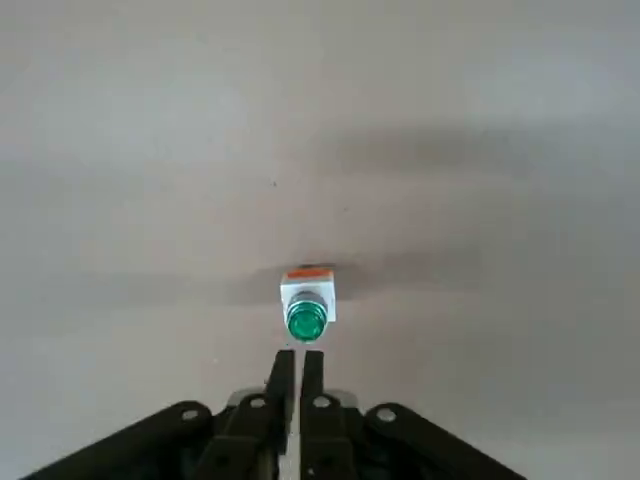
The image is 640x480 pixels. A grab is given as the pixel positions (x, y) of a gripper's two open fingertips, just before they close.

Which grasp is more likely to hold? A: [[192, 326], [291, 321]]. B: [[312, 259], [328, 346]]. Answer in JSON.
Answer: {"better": "B", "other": "finger_hits_object"}

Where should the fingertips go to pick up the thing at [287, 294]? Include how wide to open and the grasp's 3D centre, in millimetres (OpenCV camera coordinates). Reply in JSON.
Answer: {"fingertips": [[293, 341], [320, 266]], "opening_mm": 60, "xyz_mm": [-11, 41, 267]}

